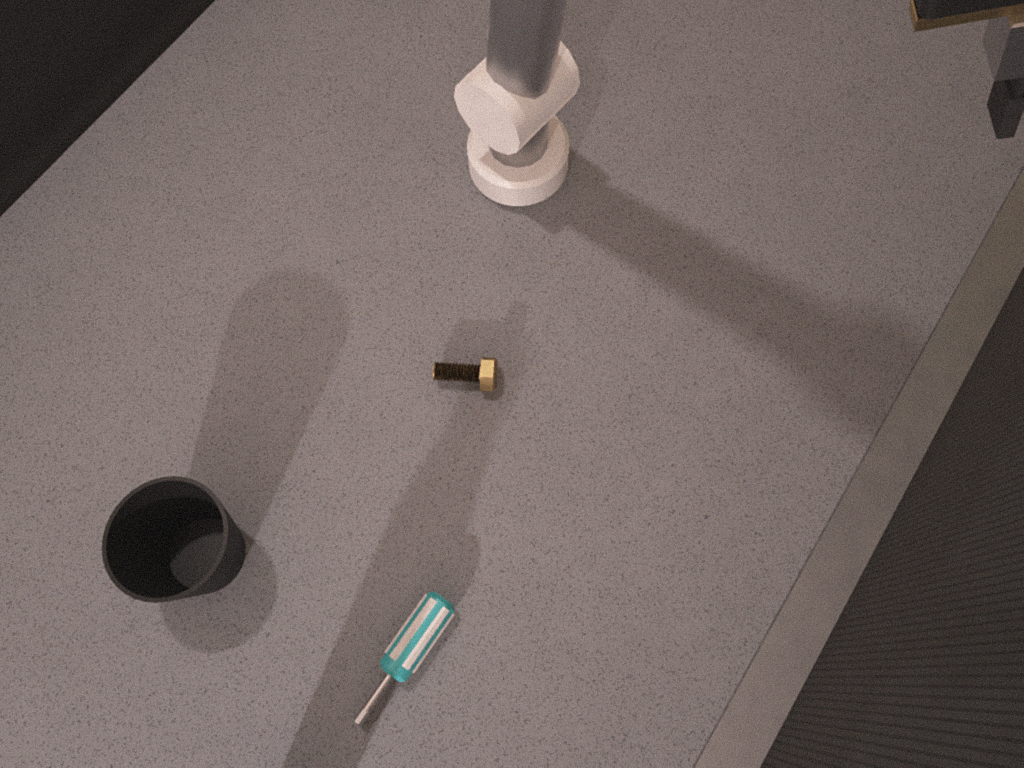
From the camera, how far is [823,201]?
725 mm

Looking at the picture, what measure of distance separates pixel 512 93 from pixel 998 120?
1.126 feet

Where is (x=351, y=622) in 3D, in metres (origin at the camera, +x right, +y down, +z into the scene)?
(-0.119, 0.176, 0.613)

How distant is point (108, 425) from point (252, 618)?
200 mm

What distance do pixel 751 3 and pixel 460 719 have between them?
0.69 meters

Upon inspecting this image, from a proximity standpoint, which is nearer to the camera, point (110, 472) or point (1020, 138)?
point (110, 472)

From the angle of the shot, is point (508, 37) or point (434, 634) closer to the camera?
point (508, 37)

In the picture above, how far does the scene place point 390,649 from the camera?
0.59 m

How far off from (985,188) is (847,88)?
0.496 feet

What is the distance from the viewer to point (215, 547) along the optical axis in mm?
629

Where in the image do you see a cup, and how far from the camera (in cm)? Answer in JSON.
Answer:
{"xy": [171, 542], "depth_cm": 62.9}

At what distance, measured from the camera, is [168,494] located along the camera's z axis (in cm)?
59.0

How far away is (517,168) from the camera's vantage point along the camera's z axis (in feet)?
2.30

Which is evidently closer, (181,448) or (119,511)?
(119,511)

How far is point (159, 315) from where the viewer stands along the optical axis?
0.70m

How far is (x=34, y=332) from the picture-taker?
696 millimetres

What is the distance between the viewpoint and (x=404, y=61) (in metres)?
0.78

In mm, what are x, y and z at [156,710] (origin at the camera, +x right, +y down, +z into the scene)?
(-255, 234, 594)
